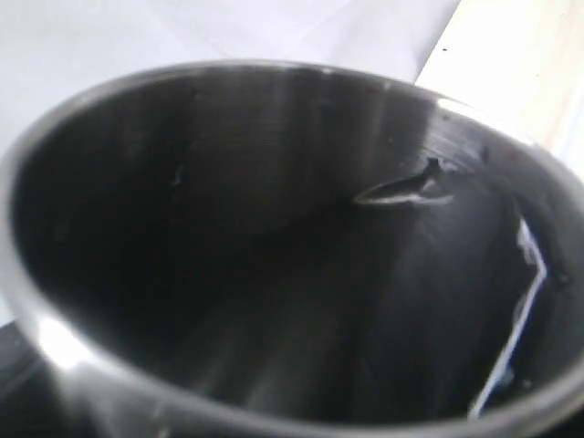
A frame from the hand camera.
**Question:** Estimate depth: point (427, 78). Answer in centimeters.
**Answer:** I'd estimate 57.7 centimeters.

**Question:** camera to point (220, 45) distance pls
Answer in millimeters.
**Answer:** Close to 438 millimeters.

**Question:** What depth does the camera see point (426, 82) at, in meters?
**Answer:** About 0.573 meters from the camera.

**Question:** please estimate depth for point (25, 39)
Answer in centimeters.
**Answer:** Depth: 34.6 centimeters.

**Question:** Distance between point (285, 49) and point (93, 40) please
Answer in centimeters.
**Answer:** They're about 18.9 centimeters apart.

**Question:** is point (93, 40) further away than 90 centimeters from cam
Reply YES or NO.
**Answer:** NO

